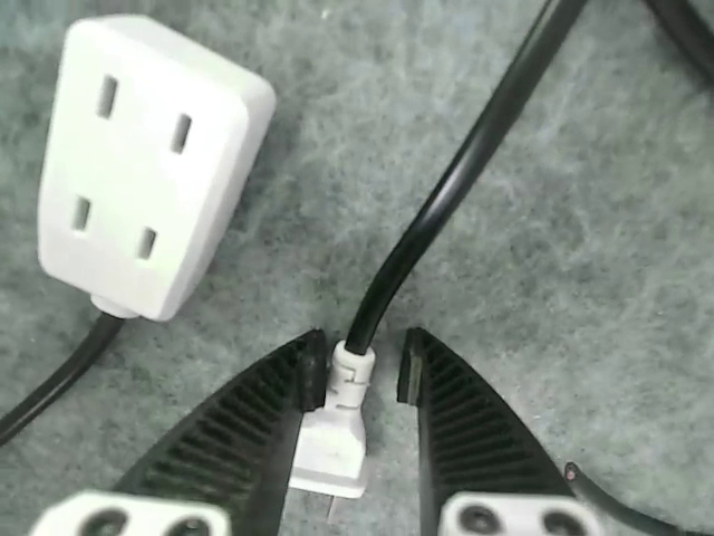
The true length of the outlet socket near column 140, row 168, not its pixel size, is 0.05 m.
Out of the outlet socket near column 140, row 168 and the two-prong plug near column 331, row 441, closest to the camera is the outlet socket.
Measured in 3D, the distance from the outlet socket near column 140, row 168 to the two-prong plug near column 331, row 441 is 0.07 m.
